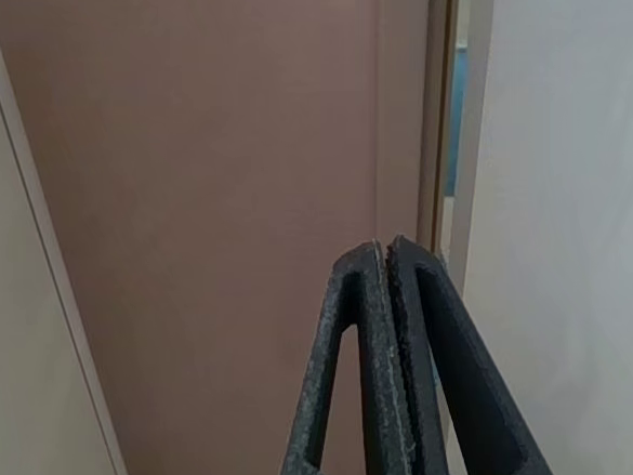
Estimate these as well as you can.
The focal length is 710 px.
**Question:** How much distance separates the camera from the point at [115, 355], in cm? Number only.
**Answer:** 66.6

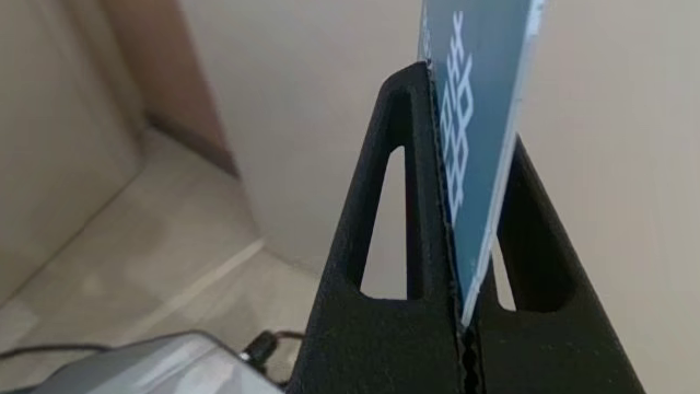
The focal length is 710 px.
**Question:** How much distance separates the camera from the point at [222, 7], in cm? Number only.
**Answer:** 62.1

